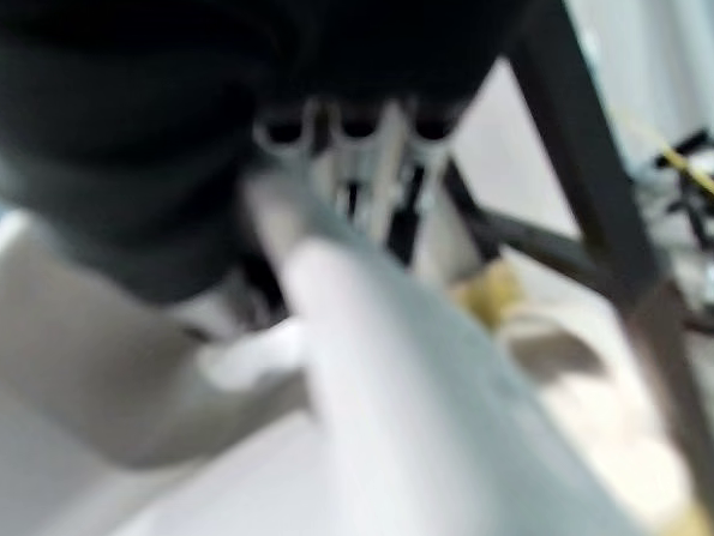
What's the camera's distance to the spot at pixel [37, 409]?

137 millimetres, roughly.

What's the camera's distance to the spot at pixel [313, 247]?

60 millimetres, roughly.

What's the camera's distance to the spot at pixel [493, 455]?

41 millimetres, roughly.

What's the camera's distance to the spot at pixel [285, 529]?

112 millimetres, roughly.

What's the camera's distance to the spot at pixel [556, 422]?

69 millimetres, roughly.

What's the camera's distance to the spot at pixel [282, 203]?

66 millimetres, roughly.

